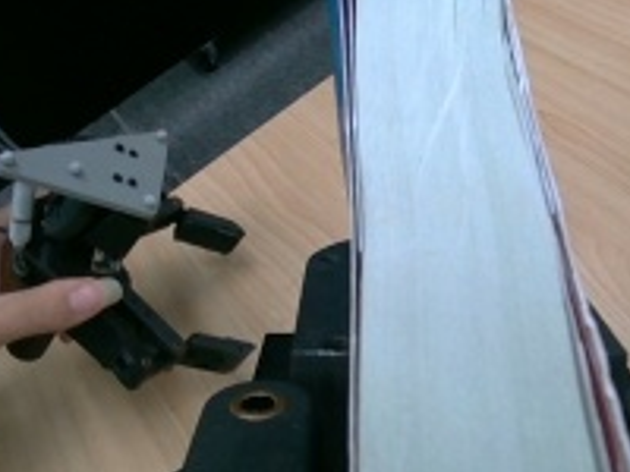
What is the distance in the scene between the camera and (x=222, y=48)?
1703mm

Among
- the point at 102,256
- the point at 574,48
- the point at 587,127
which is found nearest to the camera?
the point at 102,256

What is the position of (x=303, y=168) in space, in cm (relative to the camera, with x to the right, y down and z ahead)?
(-0.7, -4.8, 49.2)

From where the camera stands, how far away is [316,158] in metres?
0.493

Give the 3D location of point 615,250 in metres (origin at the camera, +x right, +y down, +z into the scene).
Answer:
(0.166, 0.008, 0.364)

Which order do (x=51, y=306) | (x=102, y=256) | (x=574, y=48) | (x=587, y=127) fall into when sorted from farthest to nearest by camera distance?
(x=574, y=48) → (x=587, y=127) → (x=102, y=256) → (x=51, y=306)

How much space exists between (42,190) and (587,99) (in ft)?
1.086

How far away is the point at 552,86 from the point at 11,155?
33.4 centimetres

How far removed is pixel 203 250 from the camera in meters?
0.479

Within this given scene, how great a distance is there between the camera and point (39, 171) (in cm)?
31.7

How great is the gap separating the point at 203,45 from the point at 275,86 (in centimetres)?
20.0

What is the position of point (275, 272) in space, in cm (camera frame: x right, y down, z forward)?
(-2.4, 2.4, 44.4)

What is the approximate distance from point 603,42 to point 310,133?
0.711 ft

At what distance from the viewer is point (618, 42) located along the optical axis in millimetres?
457

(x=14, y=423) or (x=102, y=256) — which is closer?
(x=102, y=256)

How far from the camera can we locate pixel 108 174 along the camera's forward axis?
1.085 feet

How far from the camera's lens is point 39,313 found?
1.091 ft

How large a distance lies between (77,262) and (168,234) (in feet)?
0.499

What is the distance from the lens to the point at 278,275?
44.0 cm

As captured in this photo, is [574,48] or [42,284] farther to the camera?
[574,48]

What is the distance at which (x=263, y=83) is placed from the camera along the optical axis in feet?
5.217

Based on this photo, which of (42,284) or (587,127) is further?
(587,127)

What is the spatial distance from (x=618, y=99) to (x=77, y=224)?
13.09 inches
